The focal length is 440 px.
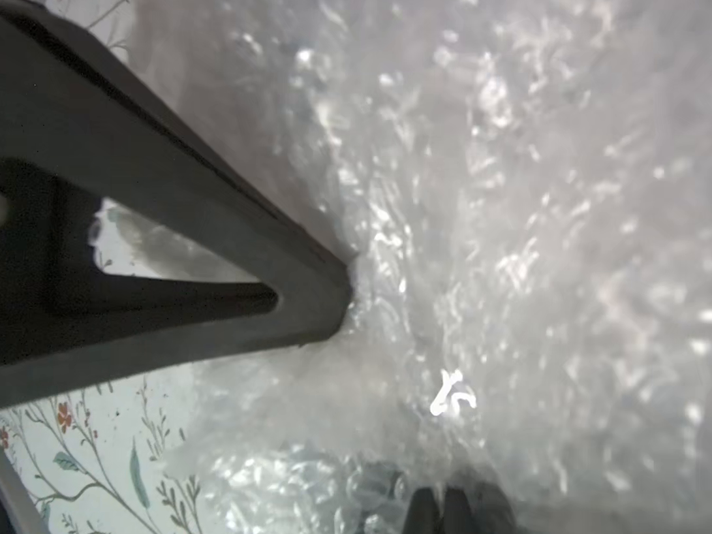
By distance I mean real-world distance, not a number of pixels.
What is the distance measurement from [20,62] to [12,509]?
33.3 cm

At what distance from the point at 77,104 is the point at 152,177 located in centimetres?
1.4

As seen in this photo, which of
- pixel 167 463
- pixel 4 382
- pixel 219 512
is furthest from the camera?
pixel 167 463

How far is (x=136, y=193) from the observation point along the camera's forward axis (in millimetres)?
86

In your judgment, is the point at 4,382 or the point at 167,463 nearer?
the point at 4,382

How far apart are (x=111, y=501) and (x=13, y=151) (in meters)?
0.204

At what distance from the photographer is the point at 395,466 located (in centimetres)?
11.4

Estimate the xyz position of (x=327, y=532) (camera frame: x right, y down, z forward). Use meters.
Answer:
(-0.007, 0.072, 0.130)

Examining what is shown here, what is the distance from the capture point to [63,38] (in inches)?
2.96

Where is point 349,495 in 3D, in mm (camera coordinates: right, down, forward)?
(-1, 59, 125)

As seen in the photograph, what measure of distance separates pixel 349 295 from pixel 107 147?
55mm

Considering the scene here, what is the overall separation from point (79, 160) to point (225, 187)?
0.022 m

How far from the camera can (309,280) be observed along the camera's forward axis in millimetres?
102

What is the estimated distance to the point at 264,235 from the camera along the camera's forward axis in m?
0.094

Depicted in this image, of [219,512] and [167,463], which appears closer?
[219,512]

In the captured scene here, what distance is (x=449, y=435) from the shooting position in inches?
4.03

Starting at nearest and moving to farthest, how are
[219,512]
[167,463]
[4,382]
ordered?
1. [4,382]
2. [219,512]
3. [167,463]

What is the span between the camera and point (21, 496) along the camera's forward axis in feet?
1.008

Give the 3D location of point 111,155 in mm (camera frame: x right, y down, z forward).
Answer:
(-39, -17, 82)

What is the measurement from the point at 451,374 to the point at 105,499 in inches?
8.32

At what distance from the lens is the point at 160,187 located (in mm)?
86

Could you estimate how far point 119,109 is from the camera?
0.264 ft
